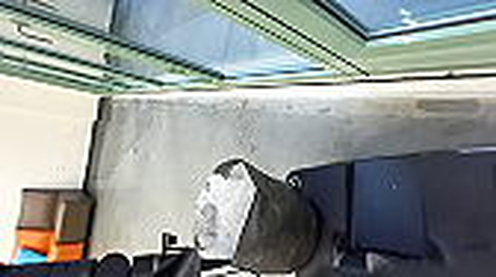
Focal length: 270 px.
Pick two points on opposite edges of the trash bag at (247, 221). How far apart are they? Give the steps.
Actual size ~ 34.8 cm
Endpoints: (199, 197), (310, 253)
Apparent size = sqrt((310 - 199)**2 + (253 - 197)**2) = 124 px
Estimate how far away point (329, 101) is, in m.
1.136
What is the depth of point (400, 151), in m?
0.890
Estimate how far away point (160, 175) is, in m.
2.165
